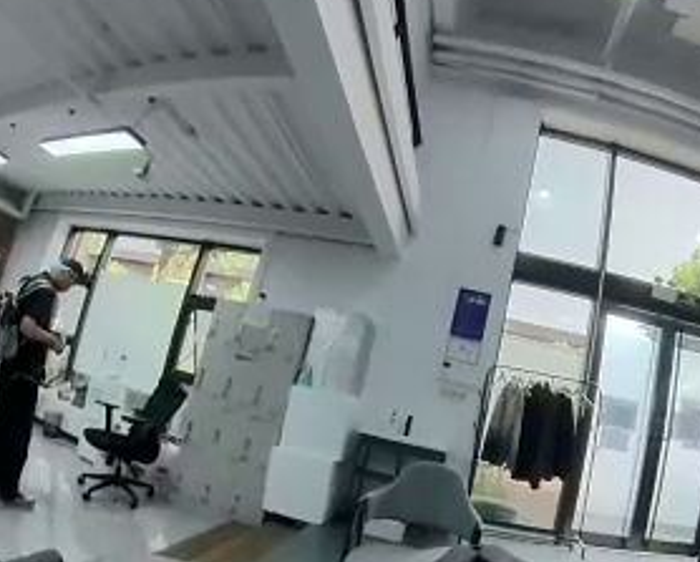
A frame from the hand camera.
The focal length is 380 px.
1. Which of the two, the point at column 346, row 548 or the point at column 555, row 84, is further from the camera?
The point at column 555, row 84.
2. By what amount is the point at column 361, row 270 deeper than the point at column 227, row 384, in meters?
0.55 m.
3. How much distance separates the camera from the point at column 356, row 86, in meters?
2.00 m.
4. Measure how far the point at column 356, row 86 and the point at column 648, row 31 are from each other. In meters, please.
3.91 m.
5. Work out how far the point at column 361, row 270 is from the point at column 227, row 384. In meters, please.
1.56 m.
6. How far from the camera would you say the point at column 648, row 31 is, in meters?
3.25 m.
